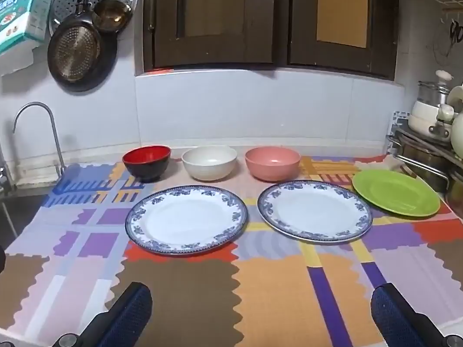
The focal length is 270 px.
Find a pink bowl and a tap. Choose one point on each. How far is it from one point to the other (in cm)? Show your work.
Pink bowl: pixel (282, 169), depth: about 55.6 cm
Tap: pixel (62, 167), depth: about 56.6 cm
Difference in the image plane: about 57.4 cm
Depth difference = 56.6 - 55.6 = 1.0 cm
Distance = sqrt(difference in the image plane^2 + depth difference^2) = sqrt(57.4^2 + 1.0^2) = 57.4 cm
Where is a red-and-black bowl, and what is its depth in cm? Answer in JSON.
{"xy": [149, 167], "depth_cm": 53.9}
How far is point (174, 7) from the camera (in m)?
0.531
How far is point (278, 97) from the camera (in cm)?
65.0
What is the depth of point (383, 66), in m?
0.684
